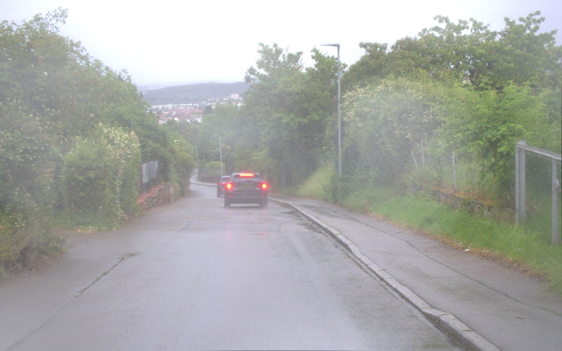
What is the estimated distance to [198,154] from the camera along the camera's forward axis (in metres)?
77.3

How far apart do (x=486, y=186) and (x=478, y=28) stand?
1927cm

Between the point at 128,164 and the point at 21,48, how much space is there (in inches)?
406

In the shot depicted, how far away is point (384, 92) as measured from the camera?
31535 millimetres

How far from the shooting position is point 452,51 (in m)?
37.8

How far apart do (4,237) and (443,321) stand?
5.88 m

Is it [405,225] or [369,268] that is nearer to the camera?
[369,268]

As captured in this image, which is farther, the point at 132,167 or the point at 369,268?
the point at 132,167

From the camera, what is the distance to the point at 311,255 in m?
17.5

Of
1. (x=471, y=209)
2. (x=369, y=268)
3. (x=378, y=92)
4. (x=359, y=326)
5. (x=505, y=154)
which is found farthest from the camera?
(x=378, y=92)

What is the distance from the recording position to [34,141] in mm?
13611

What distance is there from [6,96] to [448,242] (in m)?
8.12

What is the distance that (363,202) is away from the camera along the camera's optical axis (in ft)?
104

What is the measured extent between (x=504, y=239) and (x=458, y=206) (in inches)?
218

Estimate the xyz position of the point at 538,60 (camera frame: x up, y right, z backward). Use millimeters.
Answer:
(4227, 9891, -38228)

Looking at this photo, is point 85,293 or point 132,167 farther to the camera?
point 132,167

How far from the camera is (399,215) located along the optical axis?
2454 cm

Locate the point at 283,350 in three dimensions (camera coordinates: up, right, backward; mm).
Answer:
(-1498, 35, -8480)

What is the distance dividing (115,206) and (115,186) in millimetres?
544

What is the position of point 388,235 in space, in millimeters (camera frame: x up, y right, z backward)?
(-1301, 2263, -20815)

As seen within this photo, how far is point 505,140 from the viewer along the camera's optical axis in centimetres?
1692

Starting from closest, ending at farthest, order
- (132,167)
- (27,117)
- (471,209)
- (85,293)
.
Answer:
(85,293) < (27,117) < (471,209) < (132,167)

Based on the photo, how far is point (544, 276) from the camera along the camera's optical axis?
1281 cm
